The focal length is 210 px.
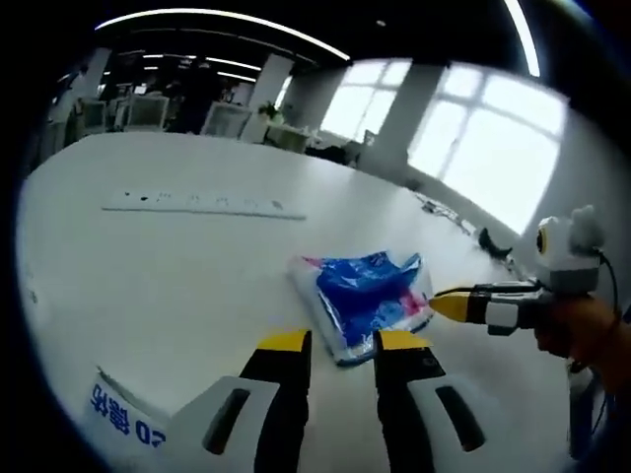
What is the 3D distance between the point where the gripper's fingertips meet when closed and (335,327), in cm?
0.7

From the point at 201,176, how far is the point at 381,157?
125.7cm

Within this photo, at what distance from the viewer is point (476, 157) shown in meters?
1.737

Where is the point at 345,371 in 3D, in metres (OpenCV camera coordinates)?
(0.006, 0.088, 0.123)

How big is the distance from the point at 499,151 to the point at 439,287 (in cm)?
221.3

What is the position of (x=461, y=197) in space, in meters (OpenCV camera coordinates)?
(1.327, -0.467, 1.898)

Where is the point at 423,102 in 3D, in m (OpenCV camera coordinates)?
(1.142, -1.824, 2.135)

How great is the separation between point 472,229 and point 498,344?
1.138 metres

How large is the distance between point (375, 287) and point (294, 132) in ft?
10.493

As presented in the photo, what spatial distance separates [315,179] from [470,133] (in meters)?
2.242

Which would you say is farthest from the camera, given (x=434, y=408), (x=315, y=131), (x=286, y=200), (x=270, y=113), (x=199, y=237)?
(x=315, y=131)

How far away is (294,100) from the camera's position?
184.81 inches

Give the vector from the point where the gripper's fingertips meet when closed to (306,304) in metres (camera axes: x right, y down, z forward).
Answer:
(-0.022, 0.001, 0.039)

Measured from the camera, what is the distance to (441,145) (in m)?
2.054

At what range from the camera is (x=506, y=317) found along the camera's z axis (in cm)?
12.5

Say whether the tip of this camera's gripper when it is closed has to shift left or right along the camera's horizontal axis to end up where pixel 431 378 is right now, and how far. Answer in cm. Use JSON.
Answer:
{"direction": "right", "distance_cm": 3.8}

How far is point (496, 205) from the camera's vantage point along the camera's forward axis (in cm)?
161.1

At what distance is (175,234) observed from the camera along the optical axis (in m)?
0.160

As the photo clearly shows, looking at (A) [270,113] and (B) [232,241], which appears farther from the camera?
(A) [270,113]

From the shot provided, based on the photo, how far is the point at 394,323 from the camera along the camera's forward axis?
0.174 metres

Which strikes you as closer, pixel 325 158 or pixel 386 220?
pixel 386 220

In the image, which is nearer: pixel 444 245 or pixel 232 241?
pixel 232 241

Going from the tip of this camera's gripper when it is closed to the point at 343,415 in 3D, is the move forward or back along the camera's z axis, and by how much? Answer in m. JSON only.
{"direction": "back", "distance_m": 0.031}

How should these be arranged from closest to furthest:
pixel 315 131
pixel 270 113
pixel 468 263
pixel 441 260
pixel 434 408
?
pixel 434 408, pixel 441 260, pixel 468 263, pixel 270 113, pixel 315 131

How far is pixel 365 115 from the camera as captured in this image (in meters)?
2.941

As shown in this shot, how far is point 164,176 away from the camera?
0.772ft

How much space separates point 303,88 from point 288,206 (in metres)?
5.822
